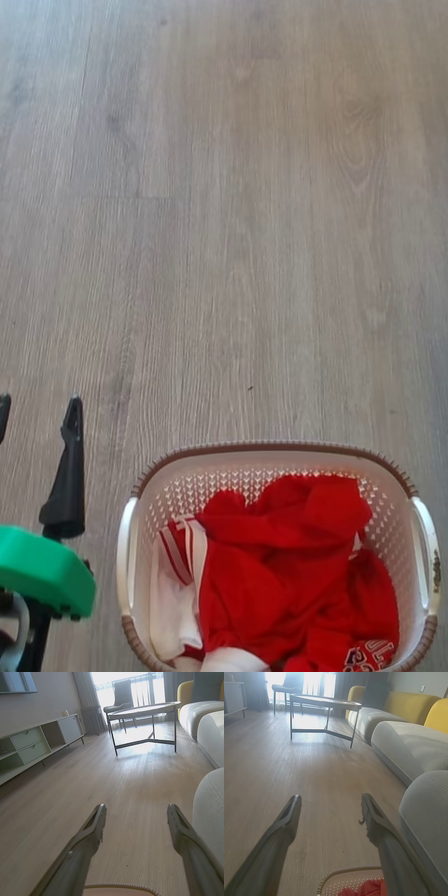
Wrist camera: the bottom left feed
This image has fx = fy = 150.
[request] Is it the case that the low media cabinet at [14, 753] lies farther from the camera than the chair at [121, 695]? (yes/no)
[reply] no
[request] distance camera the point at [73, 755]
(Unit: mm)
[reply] Its depth is about 2363 millimetres.
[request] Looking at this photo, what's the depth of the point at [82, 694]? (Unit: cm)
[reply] 352.6 centimetres.
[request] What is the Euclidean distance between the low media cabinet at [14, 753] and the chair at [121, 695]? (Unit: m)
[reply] Just about 2.520 metres.
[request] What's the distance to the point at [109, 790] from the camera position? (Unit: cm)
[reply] 119.2 centimetres.
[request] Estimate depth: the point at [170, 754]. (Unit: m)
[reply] It's roughly 1.521 metres from the lens.
